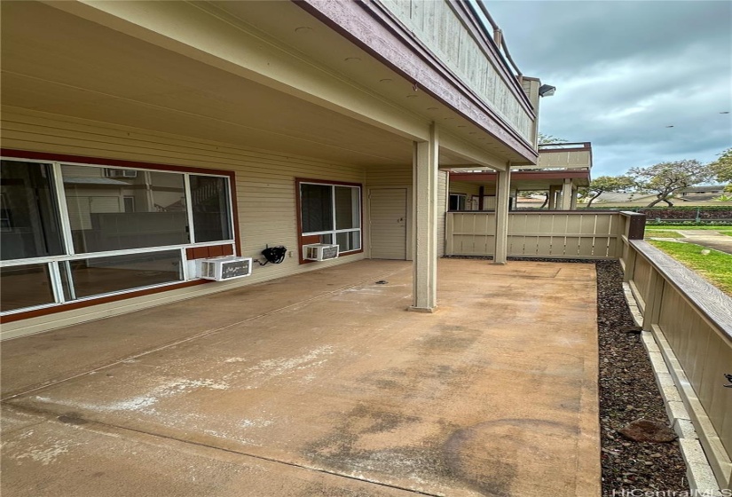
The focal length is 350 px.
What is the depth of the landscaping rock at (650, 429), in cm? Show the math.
Edge pixels: (617, 431), (676, 434)
True size ≈ 37.4 cm
Size in pixels = √((676 - 617)² + (434 - 431)²) = 59 px
Depth = focal length · true size / size in pixels = 350 · 37.4 / 59 = 221.9 cm
